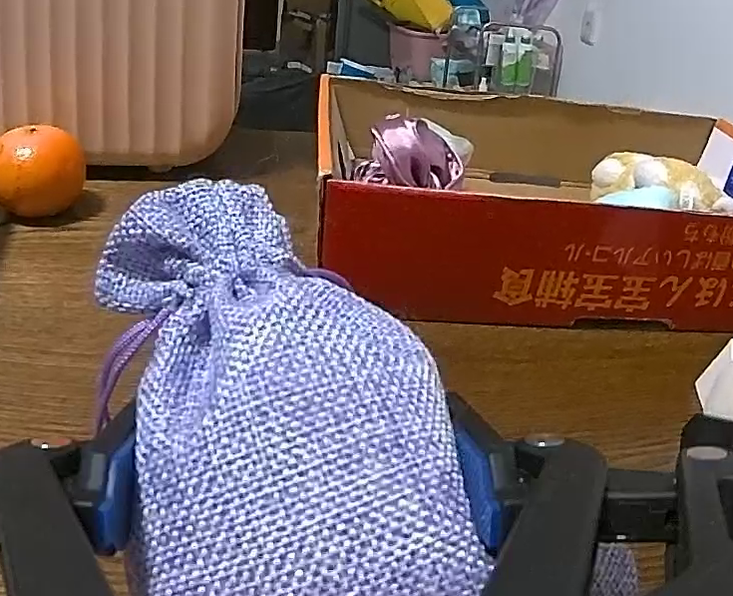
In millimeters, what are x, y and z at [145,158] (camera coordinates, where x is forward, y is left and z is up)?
(491, 152, 95)

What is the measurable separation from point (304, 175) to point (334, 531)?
1.486 feet

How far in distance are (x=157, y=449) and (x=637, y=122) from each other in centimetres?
53.2

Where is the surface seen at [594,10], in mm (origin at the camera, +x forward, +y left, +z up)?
(1834, -627, 754)

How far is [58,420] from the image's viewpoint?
0.272 m

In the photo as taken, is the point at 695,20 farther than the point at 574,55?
No

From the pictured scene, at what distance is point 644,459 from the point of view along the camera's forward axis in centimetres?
28.9

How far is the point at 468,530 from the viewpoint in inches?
4.29

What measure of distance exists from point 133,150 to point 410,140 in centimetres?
19.7

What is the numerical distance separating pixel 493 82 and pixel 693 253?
180.1 centimetres

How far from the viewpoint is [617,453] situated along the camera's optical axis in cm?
29.1

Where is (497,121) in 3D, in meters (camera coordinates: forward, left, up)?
(0.550, -0.100, 0.132)

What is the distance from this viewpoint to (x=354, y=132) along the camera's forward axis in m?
0.548

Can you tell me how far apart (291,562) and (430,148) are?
370mm

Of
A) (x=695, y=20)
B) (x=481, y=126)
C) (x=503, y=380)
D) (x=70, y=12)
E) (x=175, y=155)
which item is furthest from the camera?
(x=695, y=20)

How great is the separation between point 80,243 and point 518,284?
24.4 cm

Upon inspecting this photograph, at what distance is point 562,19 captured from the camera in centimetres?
203.2

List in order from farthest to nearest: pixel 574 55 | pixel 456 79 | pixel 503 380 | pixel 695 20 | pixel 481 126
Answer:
pixel 456 79
pixel 574 55
pixel 695 20
pixel 481 126
pixel 503 380

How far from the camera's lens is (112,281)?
153 millimetres

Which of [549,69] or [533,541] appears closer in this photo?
[533,541]

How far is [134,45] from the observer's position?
0.450 m

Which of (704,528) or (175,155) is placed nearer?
(704,528)

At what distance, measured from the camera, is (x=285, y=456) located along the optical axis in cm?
10.9
